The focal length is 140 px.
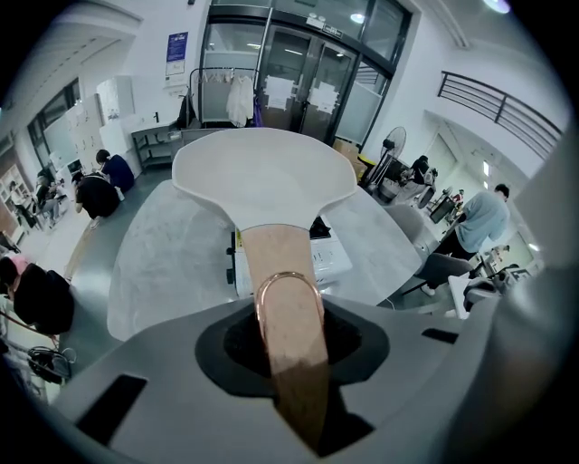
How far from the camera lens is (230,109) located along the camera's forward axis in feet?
5.512

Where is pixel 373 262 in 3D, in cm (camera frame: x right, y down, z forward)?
(29.8, 11.7, 43.0)

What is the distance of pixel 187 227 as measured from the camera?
1.199ft

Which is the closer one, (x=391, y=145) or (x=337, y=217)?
(x=337, y=217)

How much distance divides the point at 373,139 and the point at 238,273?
3773mm

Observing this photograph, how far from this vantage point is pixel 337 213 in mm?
573

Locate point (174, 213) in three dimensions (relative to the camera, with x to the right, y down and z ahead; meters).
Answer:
(-0.391, -0.054, 0.388)

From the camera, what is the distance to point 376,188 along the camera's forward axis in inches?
108.46

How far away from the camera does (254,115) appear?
171.7 centimetres

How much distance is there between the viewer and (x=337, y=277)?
0.325 metres

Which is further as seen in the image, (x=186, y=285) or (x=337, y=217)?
(x=337, y=217)

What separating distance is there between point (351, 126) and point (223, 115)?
2678 mm

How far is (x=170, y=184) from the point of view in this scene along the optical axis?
0.483 meters

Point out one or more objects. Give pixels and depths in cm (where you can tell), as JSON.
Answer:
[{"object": "stove", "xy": [331, 257], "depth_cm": 30.2}, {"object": "pan", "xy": [262, 171]}, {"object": "tan wooden handle", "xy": [285, 307]}]

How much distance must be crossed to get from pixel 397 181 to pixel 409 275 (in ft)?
10.641

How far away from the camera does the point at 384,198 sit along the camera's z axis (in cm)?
254.4

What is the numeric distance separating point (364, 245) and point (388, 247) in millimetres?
137

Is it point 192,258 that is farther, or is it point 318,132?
point 318,132
